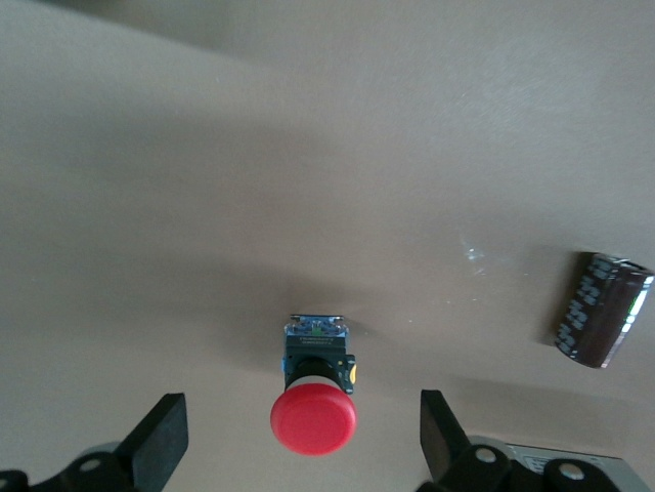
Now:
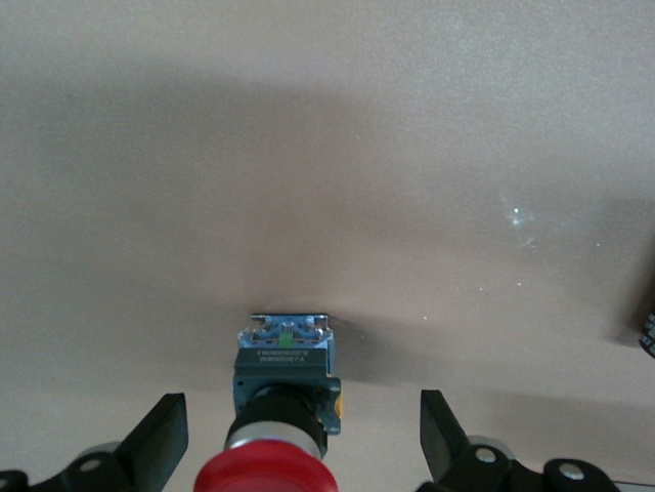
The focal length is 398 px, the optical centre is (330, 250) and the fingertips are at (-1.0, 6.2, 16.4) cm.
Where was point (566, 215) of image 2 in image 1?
[505, 254]
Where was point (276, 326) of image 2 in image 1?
[309, 323]
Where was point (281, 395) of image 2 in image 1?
[317, 364]
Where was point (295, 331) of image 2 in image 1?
[322, 326]
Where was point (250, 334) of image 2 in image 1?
[291, 327]
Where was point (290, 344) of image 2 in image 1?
[320, 334]
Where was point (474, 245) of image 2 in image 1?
[443, 272]
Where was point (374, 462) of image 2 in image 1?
[370, 430]
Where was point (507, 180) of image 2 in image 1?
[465, 230]
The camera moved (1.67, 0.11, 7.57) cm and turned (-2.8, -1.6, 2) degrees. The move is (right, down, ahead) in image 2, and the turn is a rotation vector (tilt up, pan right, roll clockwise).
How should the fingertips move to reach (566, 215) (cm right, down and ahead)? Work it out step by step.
Match in image 1: (505, 254)
Lens distortion: small
Corrected for the turn = (505, 254) rotated by (2.8, 1.6, -2) degrees = (518, 228)
Shift in x = 518 − 566 = -48 px
Pixels from centre = 518 − 330 = 188 px
Depth = (focal length × move right − pixels from centre × move ahead) / shift = (398 × 1.67 − 188 × 7.57) / (-48) = (664.66 − 1423.16) / (-48) = -758.5 / (-48) = 15.8 cm
Right of the camera = (x − centre x) × depth / focal length = (566 − 330) × 15.8 / 398 = 9.4 cm
Down from the camera = (y − centre y) × depth / focal length = (215 − 250) × 15.8 / 398 = -1.4 cm
Offset = (right, down, depth) − fingertips = (9.4, -1.4, 15.8) − (-1.0, 6.2, 16.4) = (10.4, -7.6, -0.6) cm
Between the fingers? no
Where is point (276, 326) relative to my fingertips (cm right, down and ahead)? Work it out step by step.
Match in image 1: (309, 323)
Lens distortion: small
Corrected for the turn = (309, 323) rotated by (2.8, 1.6, -2) degrees = (322, 303)
Shift in x = 322 − 276 = 46 px
Pixels from centre = 322 − 330 = -8 px
Depth = (focal length × move right − pixels from centre × move ahead) / shift = (398 × 1.67 − (-8) × 7.57) / 46 = (664.66 − (-60.56)) / 46 = 725.22 / 46 = 15.8 cm
Right of the camera = (x − centre x) × depth / focal length = (276 − 330) × 15.8 / 398 = -2.1 cm
Down from the camera = (y − centre y) × depth / focal length = (326 − 250) × 15.8 / 398 = 3.0 cm
Offset = (right, down, depth) − fingertips = (-2.1, 3.0, 15.8) − (-1.0, 6.2, 16.4) = (-1.1, -3.2, -0.6) cm
Between the fingers? no
